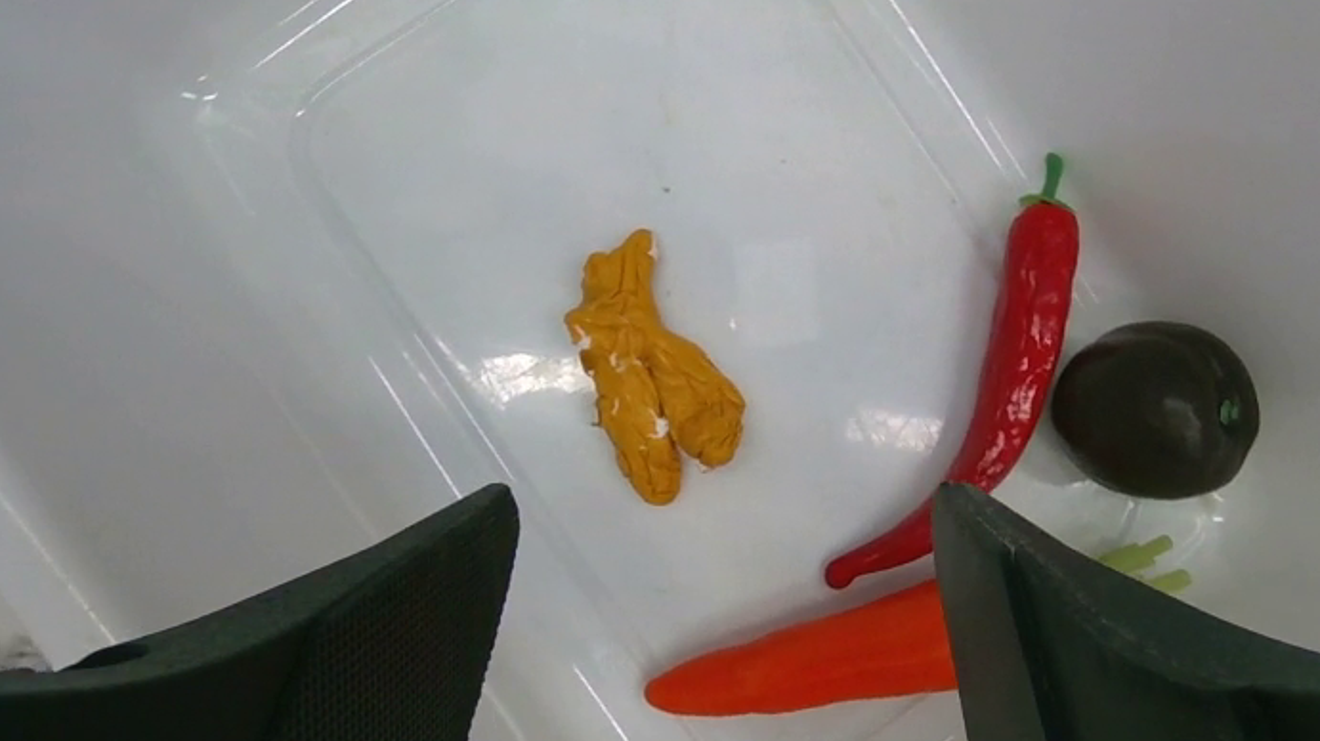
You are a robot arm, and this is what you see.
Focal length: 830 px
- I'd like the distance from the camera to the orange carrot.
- around 28.3 cm
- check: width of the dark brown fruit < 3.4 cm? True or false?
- false
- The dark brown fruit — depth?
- around 26.7 cm
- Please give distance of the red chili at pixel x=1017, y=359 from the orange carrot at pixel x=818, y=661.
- around 12.6 cm
